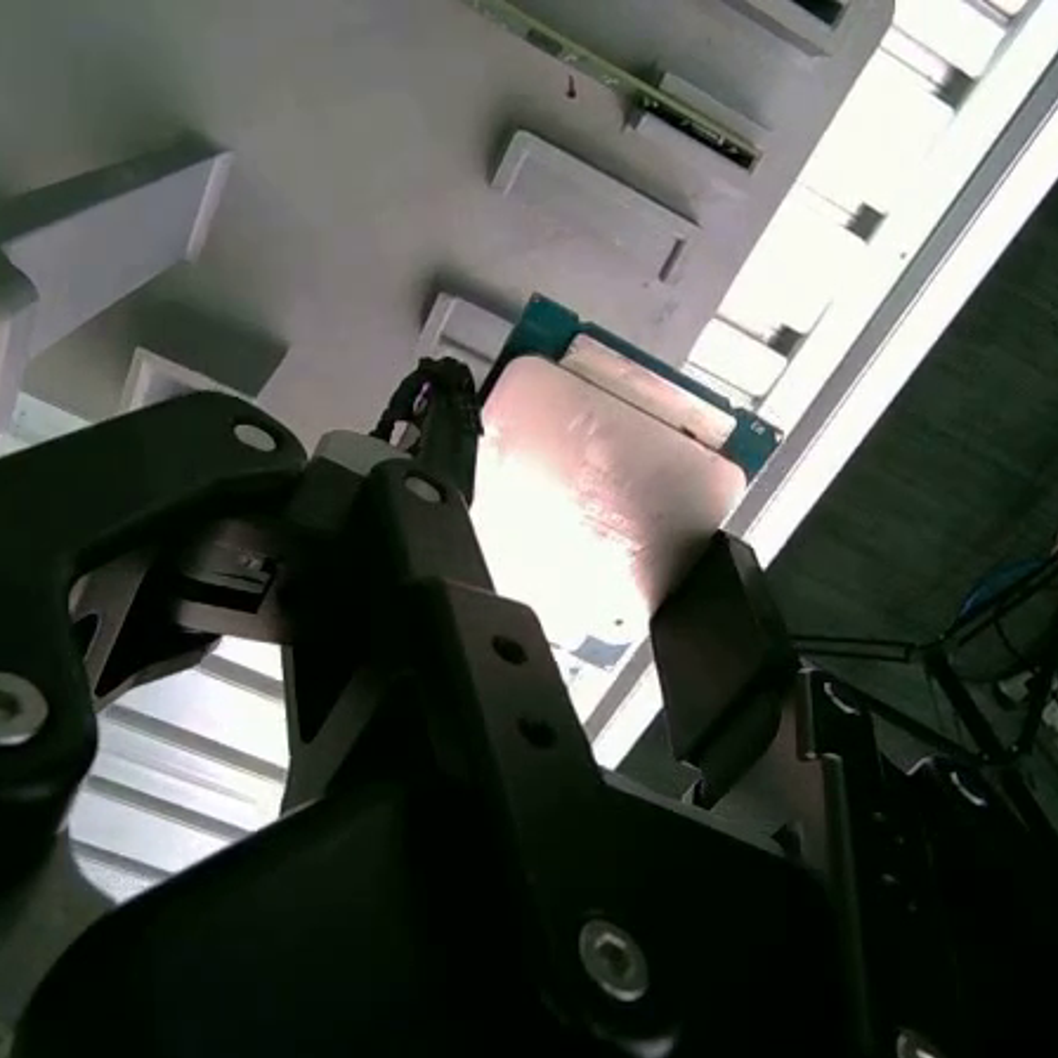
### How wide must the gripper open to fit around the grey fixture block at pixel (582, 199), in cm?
1.6 centimeters

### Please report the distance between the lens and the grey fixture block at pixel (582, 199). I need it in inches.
9.8 inches

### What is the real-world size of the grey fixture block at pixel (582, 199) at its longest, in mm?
55 millimeters

